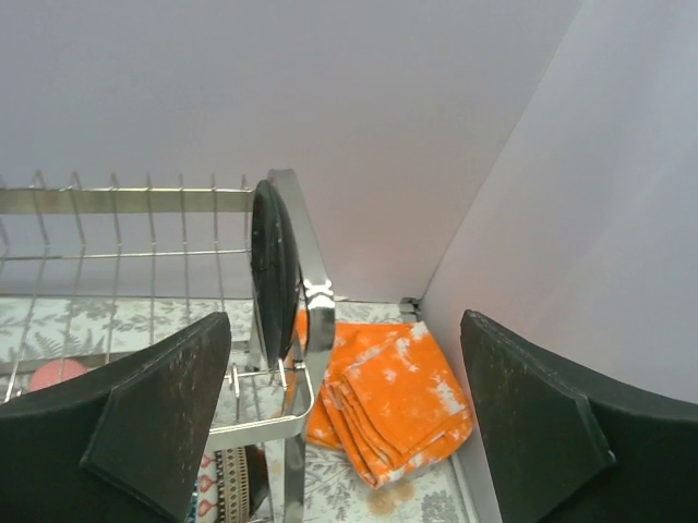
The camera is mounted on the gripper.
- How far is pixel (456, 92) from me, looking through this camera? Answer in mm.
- 569 millimetres
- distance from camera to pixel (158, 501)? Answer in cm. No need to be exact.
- 9 centimetres
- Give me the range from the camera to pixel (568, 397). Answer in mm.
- 77 millimetres
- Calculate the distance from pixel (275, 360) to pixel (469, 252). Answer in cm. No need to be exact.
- 48 centimetres
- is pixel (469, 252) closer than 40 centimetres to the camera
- No
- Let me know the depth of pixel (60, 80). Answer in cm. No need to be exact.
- 49 centimetres
